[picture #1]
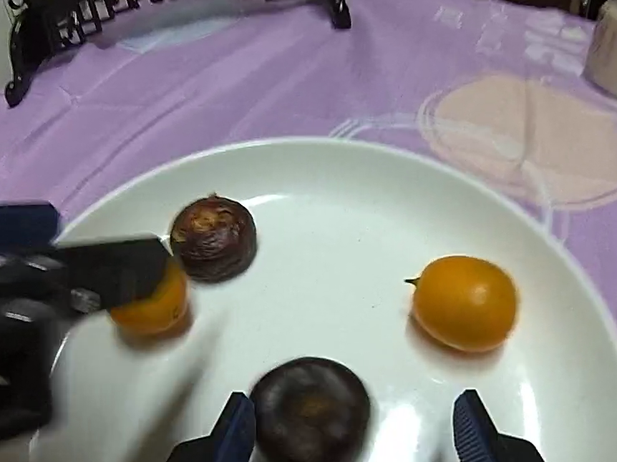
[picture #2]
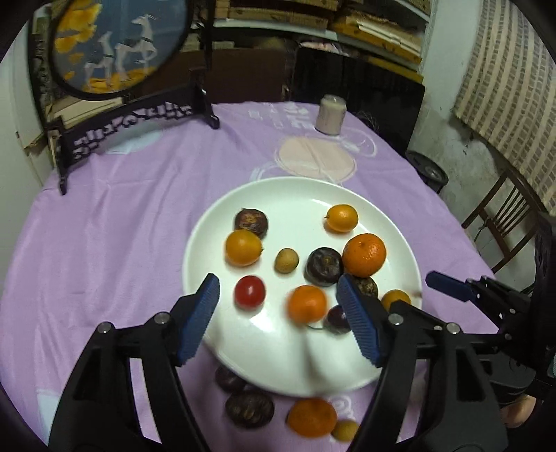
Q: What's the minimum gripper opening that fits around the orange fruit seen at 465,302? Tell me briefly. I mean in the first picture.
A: The width across the orange fruit seen at 465,302 works out to 3.9 cm.
